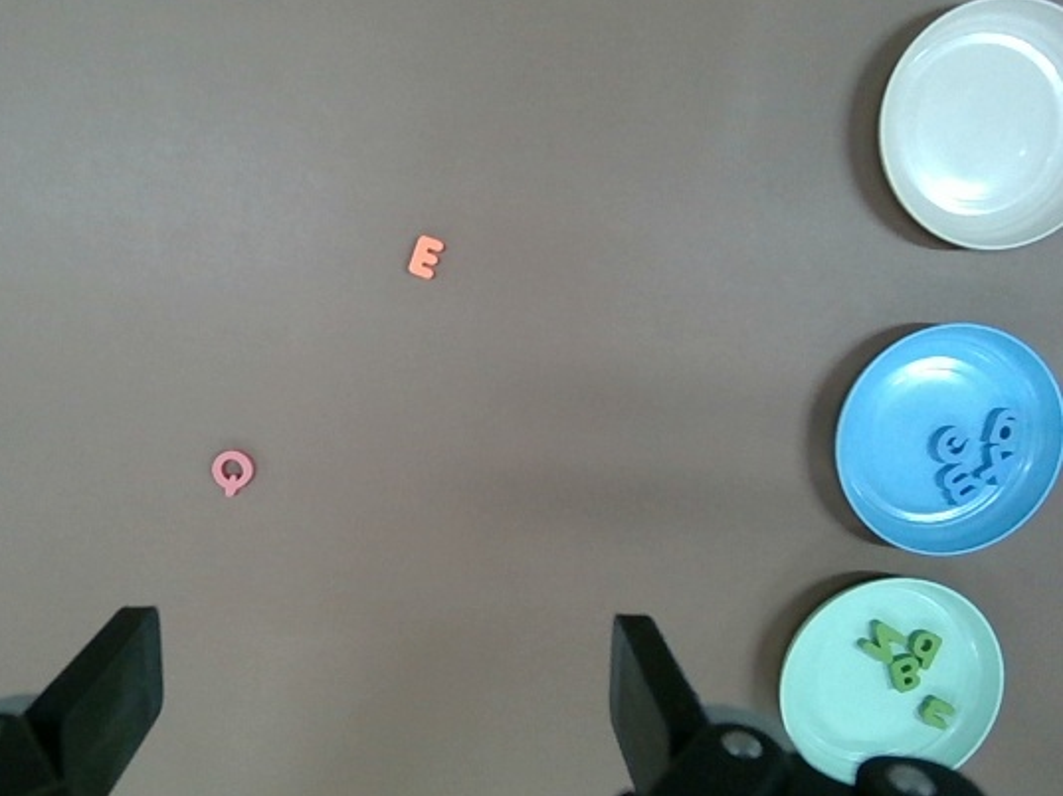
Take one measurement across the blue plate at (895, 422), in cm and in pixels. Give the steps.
Physical size ≈ 19.6 cm
Edges: (948, 325), (948, 555)
Size in the image = 555 - 325 = 230 px
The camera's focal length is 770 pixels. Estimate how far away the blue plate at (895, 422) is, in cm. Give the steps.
Depth = focal length × physical size / size in the image = 770 × 19.6 / 230 = 65.6 cm
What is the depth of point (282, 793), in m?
0.673
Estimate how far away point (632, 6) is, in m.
0.613
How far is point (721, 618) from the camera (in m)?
0.671
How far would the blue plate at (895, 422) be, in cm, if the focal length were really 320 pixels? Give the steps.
Depth = focal length × physical size / size in the image = 320 × 19.6 / 230 = 27.3 cm
